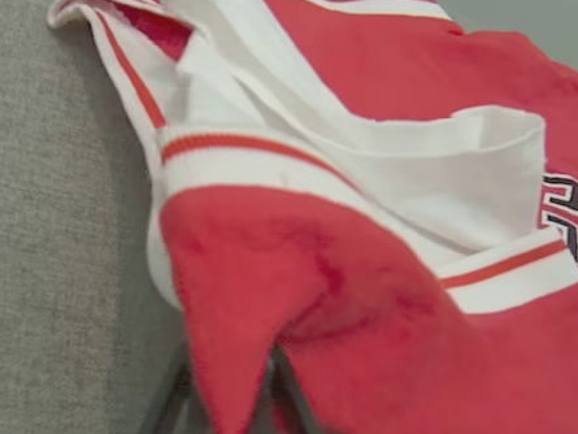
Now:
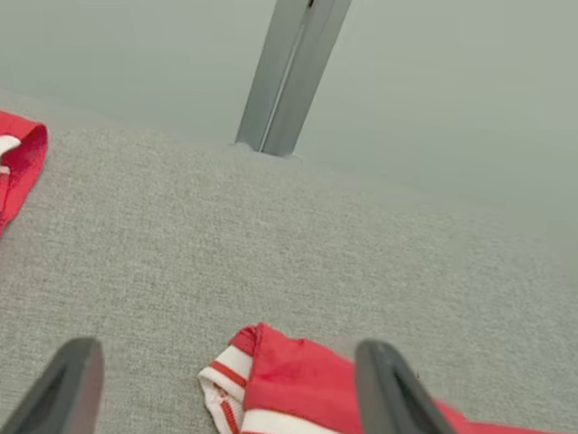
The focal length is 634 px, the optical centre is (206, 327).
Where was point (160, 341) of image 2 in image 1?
[74, 196]
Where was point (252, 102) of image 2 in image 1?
out of view
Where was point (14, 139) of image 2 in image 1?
out of view
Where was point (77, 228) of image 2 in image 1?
out of view
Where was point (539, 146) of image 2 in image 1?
out of view
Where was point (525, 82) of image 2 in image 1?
out of view
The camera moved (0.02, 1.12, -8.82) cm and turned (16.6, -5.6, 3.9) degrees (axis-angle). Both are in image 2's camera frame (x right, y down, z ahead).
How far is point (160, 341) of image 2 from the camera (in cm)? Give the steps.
In image 1: (74, 196)
Lens distortion: small
With the camera's turn undone = (74, 196) rotated by (-16.6, 5.6, -3.9) degrees = (137, 389)
Shift in y = 389 - 341 = 48 px
Pixels from centre = 389 - 327 = 62 px
Depth = (focal length * move down - pixels from centre * move ahead) / shift = (634 * 1.12 - 62 * (-8.82)) / 48 = (710.08 - (-546.84)) / 48 = 1256.92 / 48 = 26.2 cm
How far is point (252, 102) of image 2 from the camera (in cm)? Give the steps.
In image 1: out of view, so can't triangulate
Depth by eye: about 71.8 cm
